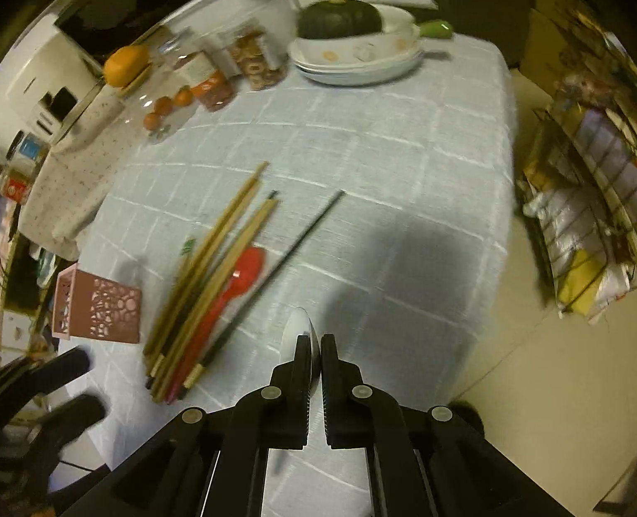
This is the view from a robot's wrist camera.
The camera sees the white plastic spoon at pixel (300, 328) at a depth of 14.4 cm.
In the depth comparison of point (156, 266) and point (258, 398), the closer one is point (258, 398).
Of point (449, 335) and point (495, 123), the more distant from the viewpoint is point (495, 123).
